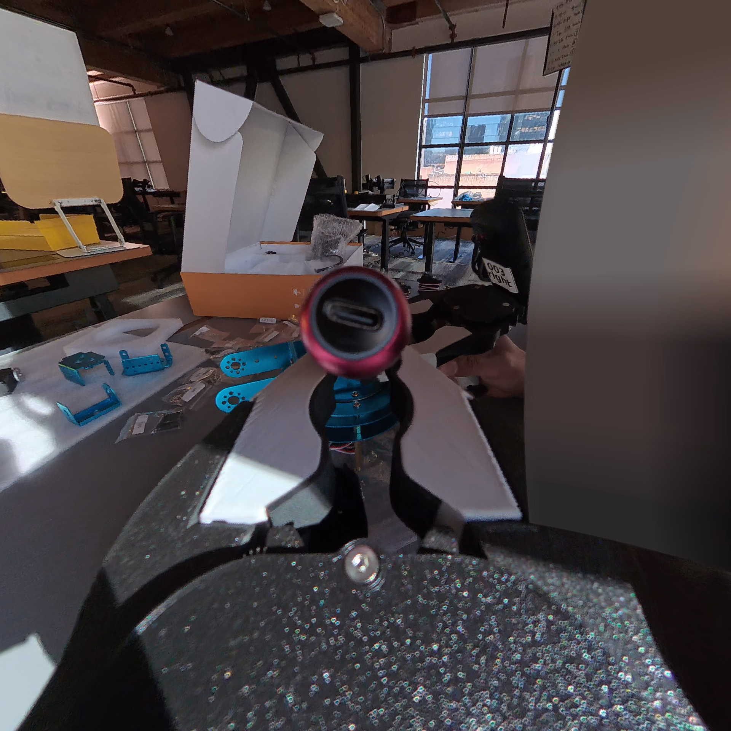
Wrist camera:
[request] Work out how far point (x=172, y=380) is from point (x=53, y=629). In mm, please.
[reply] 271
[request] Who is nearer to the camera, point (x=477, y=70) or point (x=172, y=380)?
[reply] point (x=172, y=380)
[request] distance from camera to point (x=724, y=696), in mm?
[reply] 314
